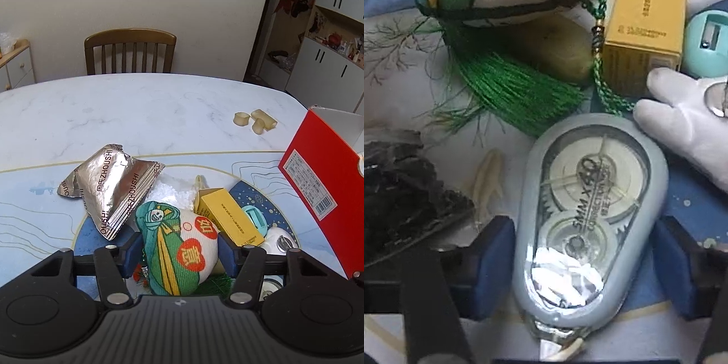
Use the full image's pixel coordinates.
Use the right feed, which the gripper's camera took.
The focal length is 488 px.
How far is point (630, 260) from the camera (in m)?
0.139
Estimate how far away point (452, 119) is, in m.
0.202
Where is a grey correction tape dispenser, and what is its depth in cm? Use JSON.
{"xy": [584, 217], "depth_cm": 14.7}
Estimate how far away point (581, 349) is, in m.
0.145
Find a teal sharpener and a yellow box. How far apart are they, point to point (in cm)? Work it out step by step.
Teal sharpener: at (715, 39), depth ≈ 20.5 cm
Yellow box: at (647, 15), depth ≈ 19.6 cm
Gap in the image plane ≈ 3.2 cm
Depth gap = 20.5 − 19.6 = 0.9 cm
Straight-line distance = √(gap in the image plane² + depth gap²) = √(3.2² + 0.9²) = 3.3 cm
